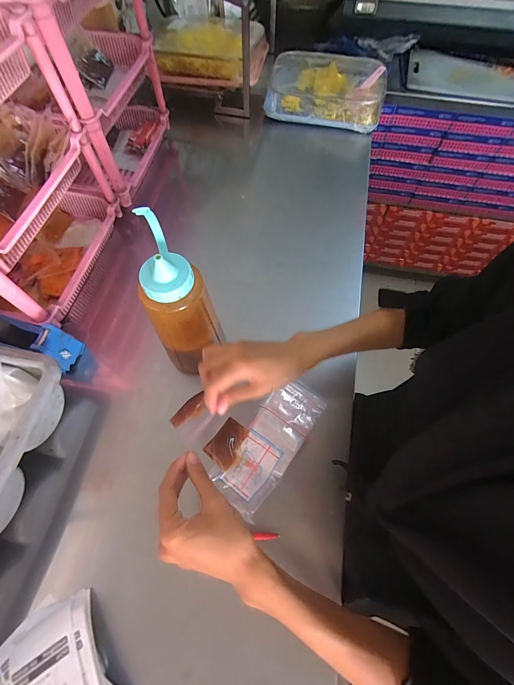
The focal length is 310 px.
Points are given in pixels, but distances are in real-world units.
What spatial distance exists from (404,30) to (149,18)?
79.3 cm

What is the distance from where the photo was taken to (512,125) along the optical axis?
3.207ft

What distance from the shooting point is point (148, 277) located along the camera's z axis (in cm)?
34.2

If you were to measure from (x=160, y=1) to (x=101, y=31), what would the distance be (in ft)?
1.21

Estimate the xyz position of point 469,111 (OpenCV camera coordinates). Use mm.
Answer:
(668, -727, 969)

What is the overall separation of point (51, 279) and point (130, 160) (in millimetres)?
382

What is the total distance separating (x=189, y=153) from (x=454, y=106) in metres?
0.98

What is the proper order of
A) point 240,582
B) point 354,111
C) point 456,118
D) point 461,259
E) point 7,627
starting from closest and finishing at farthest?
point 240,582 → point 7,627 → point 354,111 → point 456,118 → point 461,259

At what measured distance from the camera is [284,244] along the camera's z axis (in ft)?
2.15

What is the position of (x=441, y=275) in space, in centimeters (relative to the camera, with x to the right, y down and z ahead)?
(100.2, -36.7, 167.5)

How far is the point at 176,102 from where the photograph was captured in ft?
2.76

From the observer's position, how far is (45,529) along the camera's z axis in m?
0.47

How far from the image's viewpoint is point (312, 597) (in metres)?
0.28

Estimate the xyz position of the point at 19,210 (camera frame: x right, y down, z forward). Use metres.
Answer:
(-0.382, -0.213, 0.495)

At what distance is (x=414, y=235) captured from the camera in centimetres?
145.7

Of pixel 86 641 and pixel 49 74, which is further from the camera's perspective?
pixel 49 74

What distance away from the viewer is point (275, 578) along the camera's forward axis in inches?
10.39

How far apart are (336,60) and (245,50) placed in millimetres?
324

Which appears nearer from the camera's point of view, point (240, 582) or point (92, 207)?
point (240, 582)

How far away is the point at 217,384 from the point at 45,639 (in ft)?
1.20

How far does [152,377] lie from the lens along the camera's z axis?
51.9 centimetres

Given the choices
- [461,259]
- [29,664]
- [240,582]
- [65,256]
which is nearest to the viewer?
[240,582]
